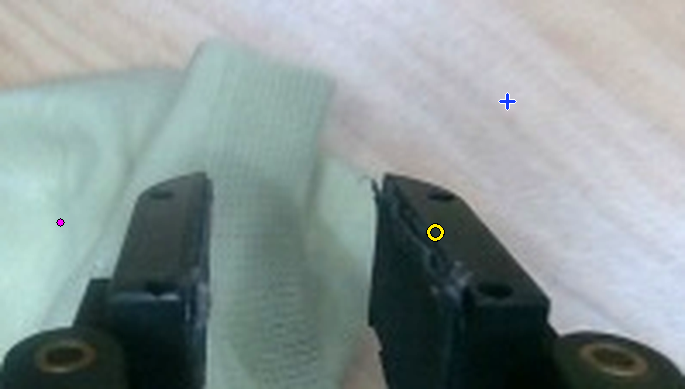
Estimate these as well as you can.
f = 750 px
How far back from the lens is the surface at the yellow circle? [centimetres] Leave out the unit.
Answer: 8.2
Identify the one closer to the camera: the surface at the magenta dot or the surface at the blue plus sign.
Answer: surface at the magenta dot
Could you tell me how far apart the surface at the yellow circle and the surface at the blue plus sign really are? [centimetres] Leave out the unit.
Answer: 7.1
